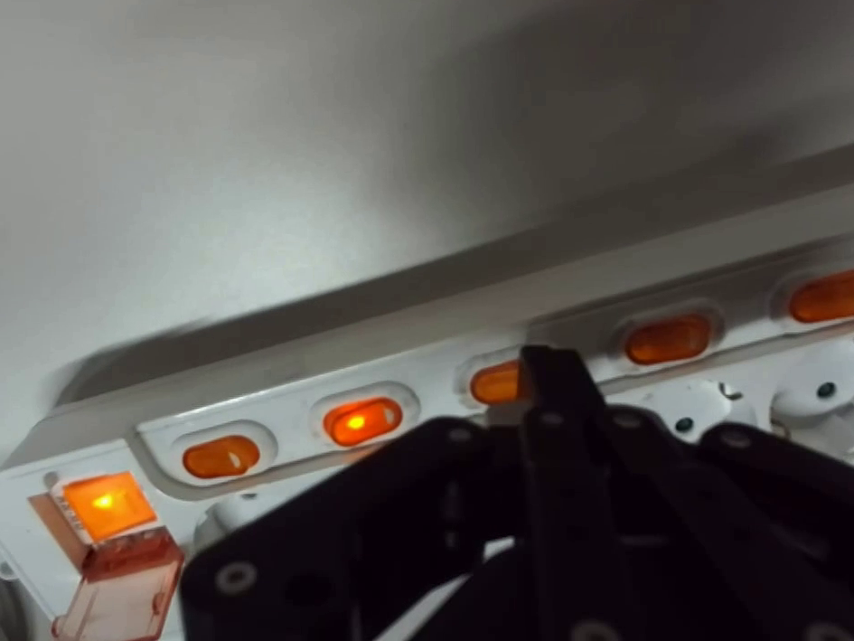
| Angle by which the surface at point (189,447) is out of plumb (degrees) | 81° |
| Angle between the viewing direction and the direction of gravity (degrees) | 26° |
